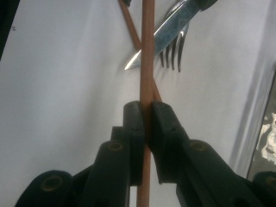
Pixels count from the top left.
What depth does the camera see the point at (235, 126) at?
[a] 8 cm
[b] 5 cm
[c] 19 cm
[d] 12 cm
[c] 19 cm

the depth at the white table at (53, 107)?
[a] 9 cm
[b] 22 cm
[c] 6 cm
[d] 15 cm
[d] 15 cm

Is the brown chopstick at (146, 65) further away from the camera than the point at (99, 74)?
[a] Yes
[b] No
[b] No

